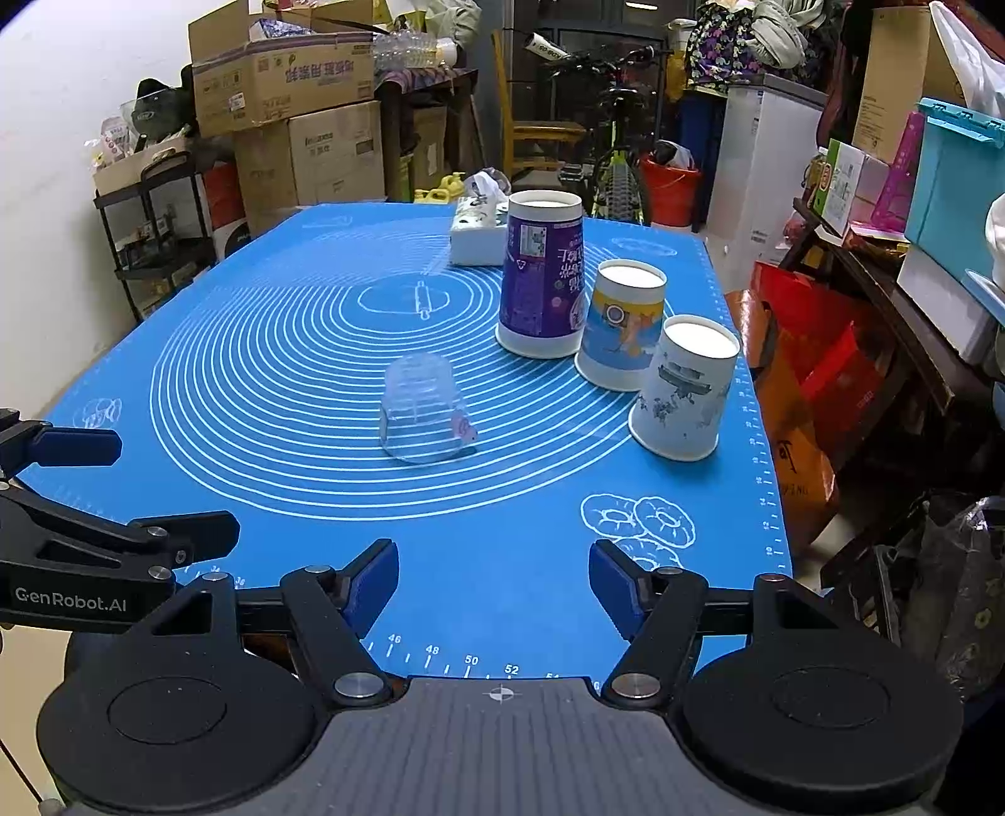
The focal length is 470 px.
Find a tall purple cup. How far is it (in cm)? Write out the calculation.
Pixel: (542, 310)
Opposite edges: (504, 270), (583, 278)
Span in pixels = √((583 - 504)² + (278 - 270)²) = 79 px
Actual span ≈ 6.2 cm
Distance from the camera = focal length × actual span / span in pixels = 470 × 6.2 / 79 = 36.9 cm
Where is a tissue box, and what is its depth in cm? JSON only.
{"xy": [479, 225], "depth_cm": 48.0}
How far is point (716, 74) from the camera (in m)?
1.387
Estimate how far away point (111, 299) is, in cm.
106.5
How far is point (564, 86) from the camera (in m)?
2.390
